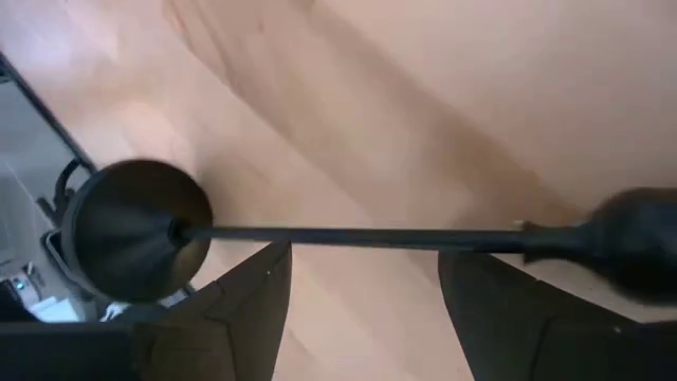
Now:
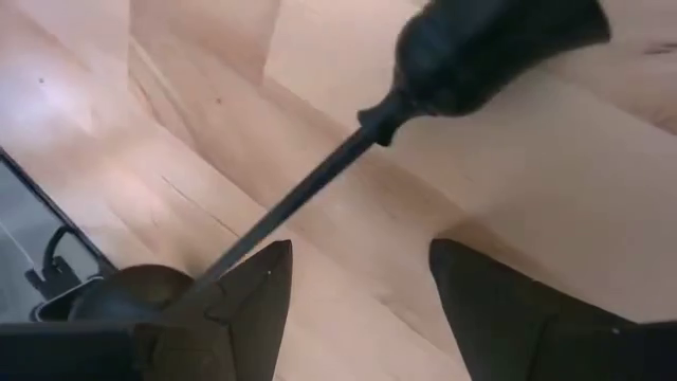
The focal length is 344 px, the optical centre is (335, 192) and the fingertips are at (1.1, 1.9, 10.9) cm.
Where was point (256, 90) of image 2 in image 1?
[304, 16]
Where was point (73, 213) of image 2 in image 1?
[88, 146]
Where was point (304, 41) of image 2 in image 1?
out of view
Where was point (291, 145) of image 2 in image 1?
[334, 82]
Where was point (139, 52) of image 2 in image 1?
out of view
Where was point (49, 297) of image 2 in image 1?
[58, 226]
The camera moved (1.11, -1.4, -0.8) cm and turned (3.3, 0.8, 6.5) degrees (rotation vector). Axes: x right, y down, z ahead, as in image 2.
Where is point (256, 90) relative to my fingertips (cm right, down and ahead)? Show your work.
In image 1: (304, 16)
Lens distortion: small
Without the rotation = (304, 16) rotated by (-3.3, -0.8, -6.5) degrees = (282, 45)
Parallax in y = 45 − 90 = -45 px
Pixels from centre = 45 − 192 = -147 px
Depth = (focal length × move down − pixels from centre × move ahead) / parallax = (344 × (-1.4) − (-147) × (-0.8)) / (-45) = (-481.6 − 117.6) / (-45) = -599.2 / (-45) = 13.3 cm
Right of the camera = (x − centre x) × depth / focal length = (256 − 335) × 13.3 / 344 = -3.1 cm
Down from the camera = (y − centre y) × depth / focal length = (90 − 192) × 13.3 / 344 = -3.9 cm
From the fingertips = (right, down, depth) − fingertips = (-3.1, -3.9, 13.3) − (1.1, 1.9, 10.9) = (-4.2, -5.8, 2.4) cm
Would the fingertips close on that exact spot? no
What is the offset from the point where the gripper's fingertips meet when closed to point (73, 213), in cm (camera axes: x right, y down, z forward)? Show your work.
In image 1: (88, 146)
Lens distortion: small
Without the rotation = (88, 146) rotated by (-3.3, -0.8, -6.5) degrees = (79, 194)
Parallax in y = 194 − 213 = -19 px
Pixels from centre = 194 − 192 = 2 px
Depth = (focal length × move down − pixels from centre × move ahead) / parallax = (344 × (-1.4) − 2 × (-0.8)) / (-19) = (-481.6 − (-1.6)) / (-19) = -480 / (-19) = 25.3 cm
Right of the camera ≈ -19.5 cm
Down from the camera ≈ 1.5 cm
From the fingertips = (right, down, depth) − fingertips = (-19.5, 1.5, 25.3) − (1.1, 1.9, 10.9) = (-20.6, -0.4, 14.4) cm
Would the fingertips close on that exact spot? no
